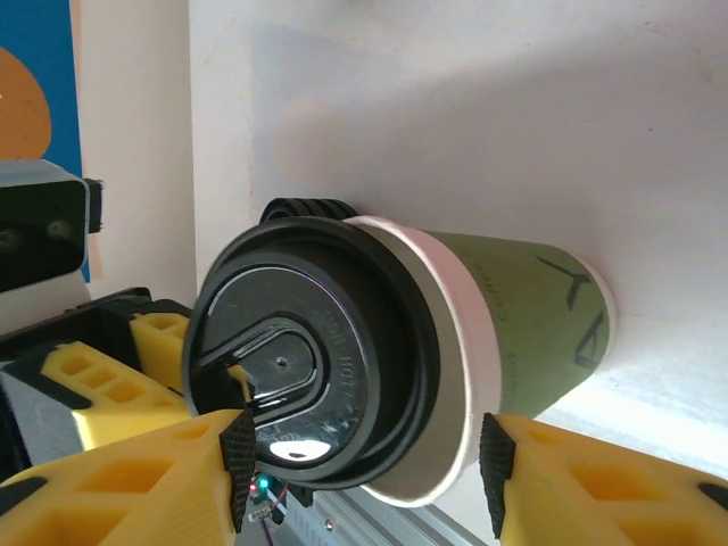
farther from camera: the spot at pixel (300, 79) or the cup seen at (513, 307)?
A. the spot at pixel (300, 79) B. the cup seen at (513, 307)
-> A
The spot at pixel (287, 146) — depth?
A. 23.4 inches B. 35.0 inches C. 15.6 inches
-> C
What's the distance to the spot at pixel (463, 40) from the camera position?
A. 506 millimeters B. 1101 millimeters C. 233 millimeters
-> C
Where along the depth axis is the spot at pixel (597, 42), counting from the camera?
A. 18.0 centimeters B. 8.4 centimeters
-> A
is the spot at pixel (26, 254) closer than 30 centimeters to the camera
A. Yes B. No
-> A
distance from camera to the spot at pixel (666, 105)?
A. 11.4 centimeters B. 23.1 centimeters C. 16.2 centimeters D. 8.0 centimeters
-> C
